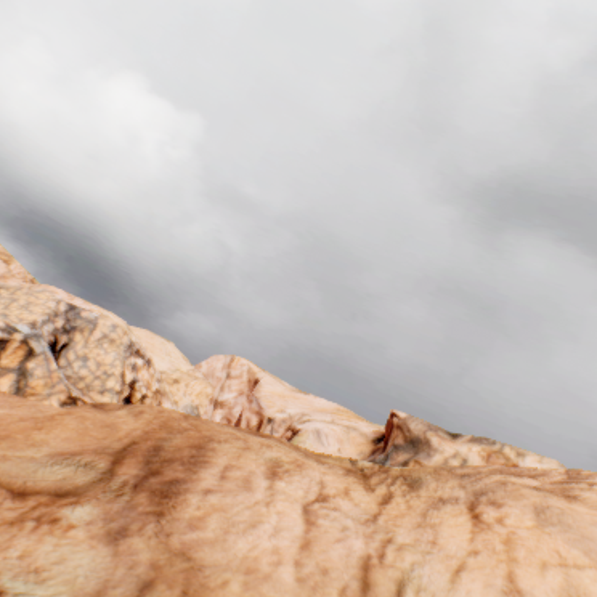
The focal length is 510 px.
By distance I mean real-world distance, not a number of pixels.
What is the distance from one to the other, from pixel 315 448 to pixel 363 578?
35.5 metres

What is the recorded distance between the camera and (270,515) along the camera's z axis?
558cm

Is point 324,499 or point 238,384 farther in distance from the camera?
point 238,384

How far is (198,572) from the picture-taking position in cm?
428

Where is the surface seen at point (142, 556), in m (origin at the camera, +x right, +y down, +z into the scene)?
(-1.21, 2.03, 4.35)

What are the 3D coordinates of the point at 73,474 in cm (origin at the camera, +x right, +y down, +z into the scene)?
(-234, 184, 580)

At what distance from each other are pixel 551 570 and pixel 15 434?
6056 mm

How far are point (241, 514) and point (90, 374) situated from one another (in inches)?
1323

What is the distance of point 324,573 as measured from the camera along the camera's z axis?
4.74m

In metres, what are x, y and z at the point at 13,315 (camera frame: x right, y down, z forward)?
(-17.50, 0.92, 33.66)

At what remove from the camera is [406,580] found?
5.39m

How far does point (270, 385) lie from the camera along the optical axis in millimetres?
49455

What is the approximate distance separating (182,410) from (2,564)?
48227 millimetres

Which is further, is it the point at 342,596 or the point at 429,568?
the point at 429,568

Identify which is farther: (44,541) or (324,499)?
(324,499)

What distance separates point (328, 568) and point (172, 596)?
156cm

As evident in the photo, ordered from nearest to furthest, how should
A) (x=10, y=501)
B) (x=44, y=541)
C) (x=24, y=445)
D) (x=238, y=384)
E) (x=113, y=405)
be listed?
(x=44, y=541), (x=10, y=501), (x=24, y=445), (x=113, y=405), (x=238, y=384)

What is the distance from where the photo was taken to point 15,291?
35.7 m

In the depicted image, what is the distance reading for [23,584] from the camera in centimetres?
361

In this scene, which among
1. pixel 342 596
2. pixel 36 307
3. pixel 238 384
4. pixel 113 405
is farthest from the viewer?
pixel 238 384

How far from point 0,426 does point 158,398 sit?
38151 millimetres

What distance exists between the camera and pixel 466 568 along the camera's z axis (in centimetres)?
565

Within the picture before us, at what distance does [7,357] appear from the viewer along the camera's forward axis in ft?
104
